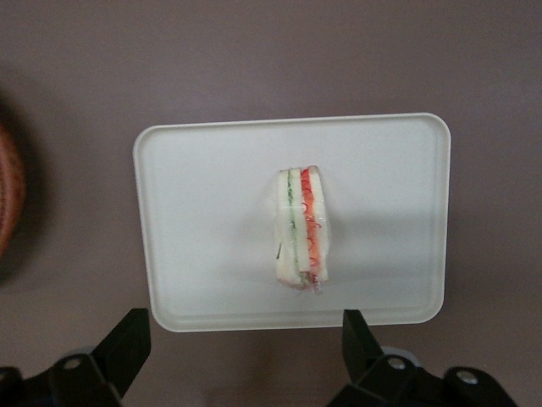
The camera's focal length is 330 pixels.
Question: In camera terms, does the TCP go up or down to point at the tray at (206, 177)?
Answer: up

Question: The tray at (206, 177): still ahead of the fingertips after they advance 5 inches in the direction they face?
Answer: yes

Question: Where does the tray at (206, 177) sit laterally compared with the fingertips (inches)? Round it. Don't use digits.
Answer: left by three inches

